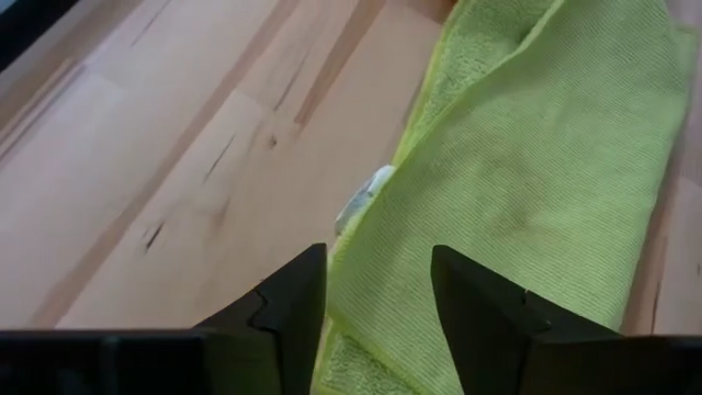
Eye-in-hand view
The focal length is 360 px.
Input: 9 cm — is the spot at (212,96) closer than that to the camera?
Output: No
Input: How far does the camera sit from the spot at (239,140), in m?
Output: 0.183 m
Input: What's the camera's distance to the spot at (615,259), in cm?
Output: 20.1 cm
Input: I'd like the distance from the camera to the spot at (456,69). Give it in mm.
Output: 220 mm
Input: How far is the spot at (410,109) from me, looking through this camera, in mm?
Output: 206 mm
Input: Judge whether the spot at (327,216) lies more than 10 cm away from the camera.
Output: Yes
